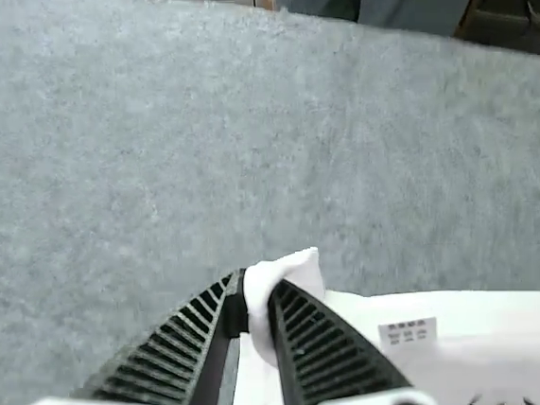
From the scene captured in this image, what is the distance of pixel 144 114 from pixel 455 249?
24.0 centimetres

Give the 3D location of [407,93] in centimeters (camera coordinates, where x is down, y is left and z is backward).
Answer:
(-8.3, -10.4, -32.7)

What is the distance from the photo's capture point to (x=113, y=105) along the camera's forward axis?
1.100 ft

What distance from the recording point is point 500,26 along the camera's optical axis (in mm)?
1217

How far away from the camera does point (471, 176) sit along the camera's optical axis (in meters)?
0.29

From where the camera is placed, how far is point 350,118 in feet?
1.05

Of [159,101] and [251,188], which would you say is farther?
[159,101]

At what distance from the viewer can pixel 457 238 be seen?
27.2 centimetres

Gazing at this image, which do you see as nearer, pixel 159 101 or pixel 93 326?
pixel 93 326

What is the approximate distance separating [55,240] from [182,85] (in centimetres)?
14.9

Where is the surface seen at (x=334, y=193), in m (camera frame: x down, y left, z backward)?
(-0.006, -0.044, -0.292)

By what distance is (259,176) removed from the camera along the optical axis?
301mm

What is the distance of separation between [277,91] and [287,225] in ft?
0.37

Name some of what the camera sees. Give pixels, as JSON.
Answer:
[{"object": "white shirt", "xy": [289, 273]}]

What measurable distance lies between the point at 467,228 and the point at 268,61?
7.71 inches

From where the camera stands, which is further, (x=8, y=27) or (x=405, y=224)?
(x=8, y=27)

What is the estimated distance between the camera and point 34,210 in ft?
0.98

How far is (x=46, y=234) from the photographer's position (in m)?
0.29
